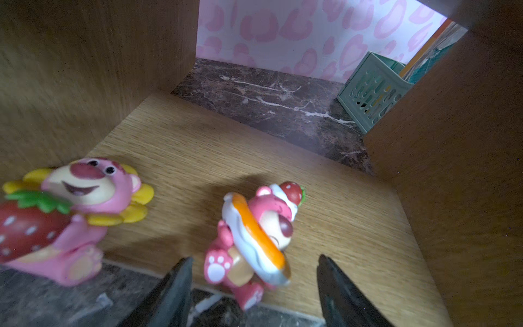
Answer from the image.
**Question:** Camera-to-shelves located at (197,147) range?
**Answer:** 167 mm

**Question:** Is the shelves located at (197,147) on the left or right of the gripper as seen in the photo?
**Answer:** left

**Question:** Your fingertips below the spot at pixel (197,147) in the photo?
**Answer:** yes

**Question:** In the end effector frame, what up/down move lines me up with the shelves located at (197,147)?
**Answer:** up 24 mm

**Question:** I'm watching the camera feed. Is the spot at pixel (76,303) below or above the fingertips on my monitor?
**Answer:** below

